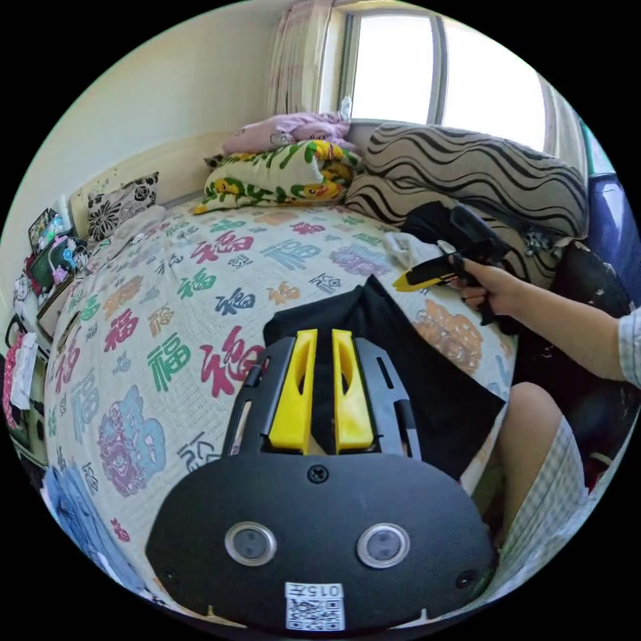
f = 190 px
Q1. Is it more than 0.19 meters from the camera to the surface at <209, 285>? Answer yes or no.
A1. Yes

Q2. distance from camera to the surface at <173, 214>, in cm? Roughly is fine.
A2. ~105 centimeters

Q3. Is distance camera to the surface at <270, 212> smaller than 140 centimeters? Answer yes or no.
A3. Yes

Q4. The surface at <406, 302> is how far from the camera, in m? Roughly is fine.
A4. ~0.46 meters

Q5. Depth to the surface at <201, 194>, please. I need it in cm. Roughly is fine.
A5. ~136 centimeters

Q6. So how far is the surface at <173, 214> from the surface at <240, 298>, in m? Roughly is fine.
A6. ~1.45 meters

